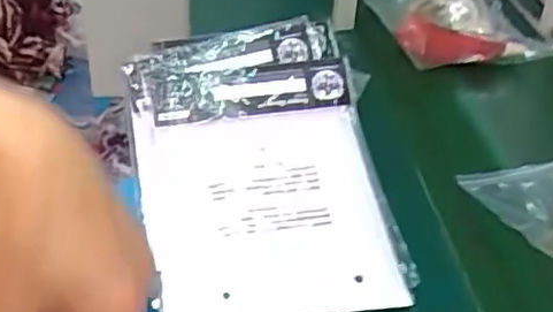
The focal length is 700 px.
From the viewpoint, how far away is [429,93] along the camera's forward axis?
127.3 cm

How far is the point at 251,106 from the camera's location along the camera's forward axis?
1.017m

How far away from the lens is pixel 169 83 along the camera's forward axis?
103.8 cm

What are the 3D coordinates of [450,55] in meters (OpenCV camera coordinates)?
(0.314, -0.181, 1.280)

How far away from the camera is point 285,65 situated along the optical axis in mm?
1051

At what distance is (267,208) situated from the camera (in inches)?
38.59

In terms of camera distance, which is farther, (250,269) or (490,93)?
(490,93)

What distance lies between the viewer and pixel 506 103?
126.9 cm

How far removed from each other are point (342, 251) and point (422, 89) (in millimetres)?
474

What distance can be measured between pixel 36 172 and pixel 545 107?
108.0 cm

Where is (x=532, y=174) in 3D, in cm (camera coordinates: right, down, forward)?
(37.8, 2.7, 105.2)

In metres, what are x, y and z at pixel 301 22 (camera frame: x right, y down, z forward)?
(0.039, -0.205, 1.078)

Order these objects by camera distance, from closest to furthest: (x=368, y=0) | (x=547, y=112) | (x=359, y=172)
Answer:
(x=359, y=172) < (x=547, y=112) < (x=368, y=0)

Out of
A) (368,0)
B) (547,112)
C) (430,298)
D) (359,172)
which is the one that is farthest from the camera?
(368,0)

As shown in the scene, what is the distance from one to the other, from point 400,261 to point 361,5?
66.1cm

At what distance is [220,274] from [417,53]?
1.832 ft

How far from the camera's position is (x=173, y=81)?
1.034 metres

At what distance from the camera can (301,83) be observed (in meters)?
1.012

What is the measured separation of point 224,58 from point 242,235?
29.2cm

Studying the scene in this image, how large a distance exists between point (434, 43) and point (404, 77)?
82 mm

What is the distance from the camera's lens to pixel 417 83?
4.157 ft

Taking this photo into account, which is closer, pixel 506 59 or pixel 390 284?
pixel 390 284

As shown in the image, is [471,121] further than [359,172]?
Yes
